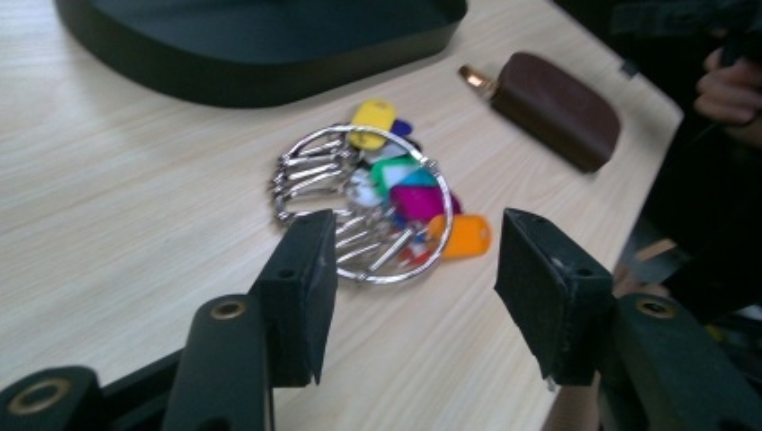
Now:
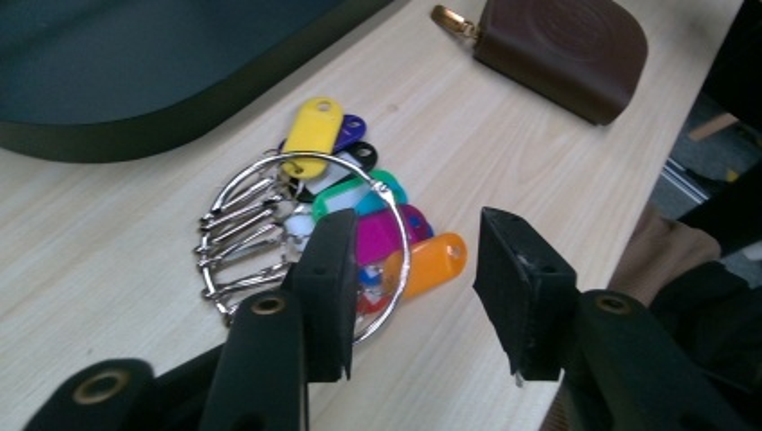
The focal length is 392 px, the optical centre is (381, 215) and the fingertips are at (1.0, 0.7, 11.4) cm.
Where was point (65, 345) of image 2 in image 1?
[147, 230]
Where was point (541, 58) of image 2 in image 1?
[546, 111]
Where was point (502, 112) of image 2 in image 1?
[513, 147]
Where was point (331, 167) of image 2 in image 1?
[387, 146]
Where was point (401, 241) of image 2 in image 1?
[444, 208]
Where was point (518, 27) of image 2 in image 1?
[528, 87]
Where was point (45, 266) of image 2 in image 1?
[139, 166]
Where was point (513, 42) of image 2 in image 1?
[524, 95]
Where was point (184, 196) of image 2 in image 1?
[263, 142]
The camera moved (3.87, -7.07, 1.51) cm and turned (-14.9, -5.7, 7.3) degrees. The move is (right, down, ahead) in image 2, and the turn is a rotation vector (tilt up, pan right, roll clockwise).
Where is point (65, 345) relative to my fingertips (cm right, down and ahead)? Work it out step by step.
Match in image 1: (147, 230)
Lens distortion: small
Without the rotation = (147, 230) rotated by (14.9, 5.7, -7.3) degrees = (192, 155)
Disparity in y = 155 − 345 = -190 px
Pixels from centre = 155 − 215 = -60 px
Depth = (focal length × move down − pixels from centre × move ahead) / disparity = (392 × (-7.07) − (-60) × 1.51) / (-190) = (-2771.44 − (-90.6)) / (-190) = -2680.84 / (-190) = 14.1 cm
Right of the camera = (x − centre x) × depth / focal length = (65 − 381) × 14.1 / 392 = -11.4 cm
Down from the camera = (y − centre y) × depth / focal length = (345 − 215) × 14.1 / 392 = 4.7 cm
Offset = (right, down, depth) − fingertips = (-11.4, 4.7, 14.1) − (1.0, 0.7, 11.4) = (-12.4, 4.0, 2.7) cm
Is that point where the fingertips would close? no
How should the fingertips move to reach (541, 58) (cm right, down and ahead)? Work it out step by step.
Match in image 1: (546, 111)
Lens distortion: small
Without the rotation = (546, 111) rotated by (14.9, 5.7, -7.3) degrees = (594, -46)
Disparity in y = -46 − 58 = -104 px
Pixels from centre = -46 − 215 = -261 px
Depth = (focal length × move down − pixels from centre × move ahead) / disparity = (392 × (-7.07) − (-261) × 1.51) / (-104) = (-2771.44 − (-394.11)) / (-104) = -2377.33 / (-104) = 22.9 cm
Right of the camera ≈ 9.5 cm
Down from the camera ≈ -9.3 cm
Offset = (right, down, depth) − fingertips = (9.5, -9.3, 22.9) − (1.0, 0.7, 11.4) = (8.5, -10.0, 11.5) cm
Is that point where the fingertips would close? no
